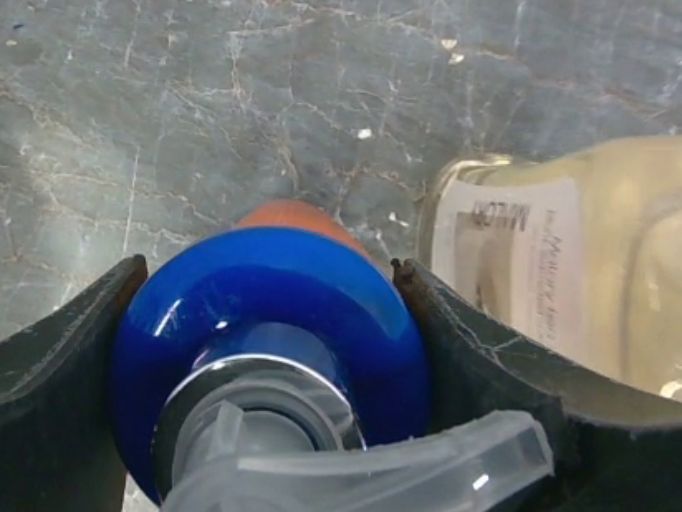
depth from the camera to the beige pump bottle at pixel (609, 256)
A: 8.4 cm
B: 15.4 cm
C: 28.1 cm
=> B
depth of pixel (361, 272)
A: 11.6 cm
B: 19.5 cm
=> A
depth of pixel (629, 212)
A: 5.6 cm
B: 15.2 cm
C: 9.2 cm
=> B
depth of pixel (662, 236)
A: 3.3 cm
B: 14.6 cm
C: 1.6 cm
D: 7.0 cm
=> B
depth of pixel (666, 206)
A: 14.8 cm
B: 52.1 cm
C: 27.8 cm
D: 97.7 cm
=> A
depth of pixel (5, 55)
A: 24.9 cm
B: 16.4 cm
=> A
